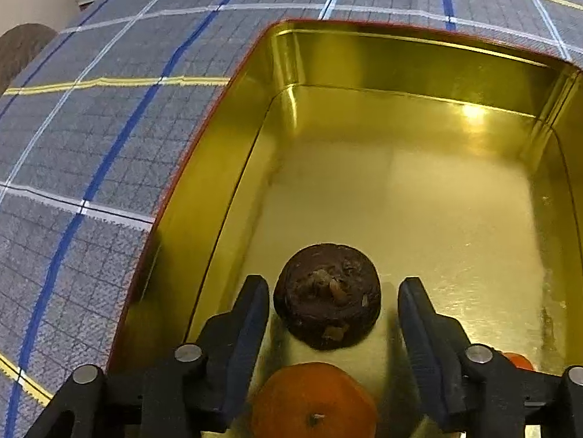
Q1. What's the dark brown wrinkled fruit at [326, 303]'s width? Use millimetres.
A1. 39 mm.

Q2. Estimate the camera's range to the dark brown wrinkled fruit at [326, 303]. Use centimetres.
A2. 11.9 cm.

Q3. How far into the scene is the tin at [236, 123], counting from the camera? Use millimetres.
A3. 156 mm.

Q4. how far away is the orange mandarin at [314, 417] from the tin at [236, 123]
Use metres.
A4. 0.124 m.

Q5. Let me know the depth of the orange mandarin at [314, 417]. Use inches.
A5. 3.5 in.

